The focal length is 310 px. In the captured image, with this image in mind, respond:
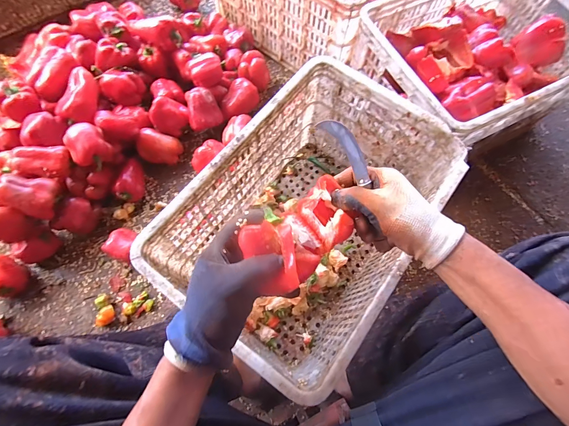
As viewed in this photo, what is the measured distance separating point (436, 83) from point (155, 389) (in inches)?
28.88

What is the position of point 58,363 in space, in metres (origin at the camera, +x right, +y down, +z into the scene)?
(-0.227, 0.151, 0.309)

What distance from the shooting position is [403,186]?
13.89 inches

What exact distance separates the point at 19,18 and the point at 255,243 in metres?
1.236

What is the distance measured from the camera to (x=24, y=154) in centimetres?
67.3

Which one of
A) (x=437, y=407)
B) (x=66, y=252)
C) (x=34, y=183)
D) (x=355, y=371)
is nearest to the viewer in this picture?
(x=437, y=407)

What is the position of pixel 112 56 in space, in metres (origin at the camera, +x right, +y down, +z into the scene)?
(-0.443, -0.403, 0.791)

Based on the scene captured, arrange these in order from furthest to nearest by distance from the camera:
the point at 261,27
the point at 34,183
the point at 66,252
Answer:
the point at 261,27 > the point at 66,252 > the point at 34,183

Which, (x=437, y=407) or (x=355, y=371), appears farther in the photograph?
(x=355, y=371)

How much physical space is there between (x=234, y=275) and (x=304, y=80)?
459 mm

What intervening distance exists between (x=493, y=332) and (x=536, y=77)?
2.221ft

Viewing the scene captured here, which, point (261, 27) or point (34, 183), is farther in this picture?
point (261, 27)

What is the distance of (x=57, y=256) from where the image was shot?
780 millimetres

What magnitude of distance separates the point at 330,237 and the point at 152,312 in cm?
54.9

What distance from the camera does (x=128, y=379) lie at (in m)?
0.356

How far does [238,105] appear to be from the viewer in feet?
2.712

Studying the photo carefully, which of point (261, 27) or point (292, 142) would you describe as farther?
point (261, 27)

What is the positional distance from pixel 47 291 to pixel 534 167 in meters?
1.374

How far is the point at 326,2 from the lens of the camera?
0.691m

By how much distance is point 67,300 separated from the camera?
75.0 cm

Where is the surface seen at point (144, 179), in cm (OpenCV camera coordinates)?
(-37.6, -9.0, 82.9)

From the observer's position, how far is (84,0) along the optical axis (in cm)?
103.2

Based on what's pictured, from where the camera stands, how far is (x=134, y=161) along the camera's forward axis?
80.0 centimetres
